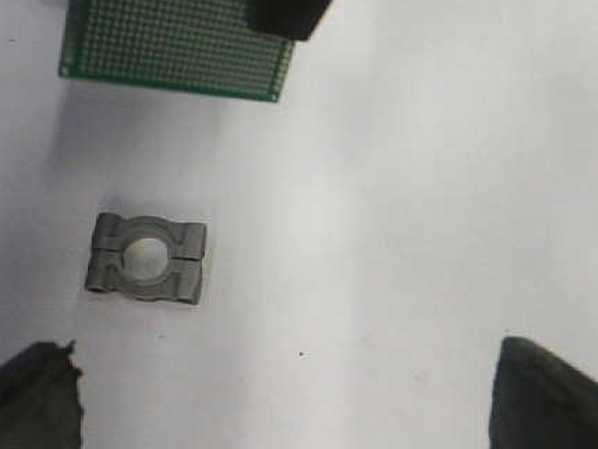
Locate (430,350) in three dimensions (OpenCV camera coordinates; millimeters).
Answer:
(61, 59, 322)

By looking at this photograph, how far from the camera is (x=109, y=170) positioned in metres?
0.345

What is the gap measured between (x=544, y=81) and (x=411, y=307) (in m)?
0.151

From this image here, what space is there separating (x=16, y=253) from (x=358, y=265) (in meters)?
0.166

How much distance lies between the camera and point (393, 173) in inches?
13.96

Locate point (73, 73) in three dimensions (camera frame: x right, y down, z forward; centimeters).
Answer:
(-7.0, -4.7, 21.0)

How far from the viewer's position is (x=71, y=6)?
19.8cm

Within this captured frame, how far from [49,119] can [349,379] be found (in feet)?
0.662

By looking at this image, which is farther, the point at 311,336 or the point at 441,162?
the point at 441,162

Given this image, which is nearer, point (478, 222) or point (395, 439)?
point (395, 439)

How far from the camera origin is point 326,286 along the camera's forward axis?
33.0cm

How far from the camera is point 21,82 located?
36.0cm

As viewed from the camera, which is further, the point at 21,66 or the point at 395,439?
the point at 21,66

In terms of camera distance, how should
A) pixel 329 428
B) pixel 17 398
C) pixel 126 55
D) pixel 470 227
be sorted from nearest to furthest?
1. pixel 17 398
2. pixel 126 55
3. pixel 329 428
4. pixel 470 227

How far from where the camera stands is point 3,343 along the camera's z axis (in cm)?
31.0

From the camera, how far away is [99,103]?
358 millimetres

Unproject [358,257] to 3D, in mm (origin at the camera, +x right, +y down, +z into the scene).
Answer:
(29, 16, 337)

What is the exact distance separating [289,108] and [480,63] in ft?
0.360

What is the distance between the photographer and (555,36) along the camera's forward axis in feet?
1.286

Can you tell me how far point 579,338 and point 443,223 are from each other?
0.082 m

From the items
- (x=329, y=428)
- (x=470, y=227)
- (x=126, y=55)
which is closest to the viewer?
(x=126, y=55)

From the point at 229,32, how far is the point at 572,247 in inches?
8.42

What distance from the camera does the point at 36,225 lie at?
332mm
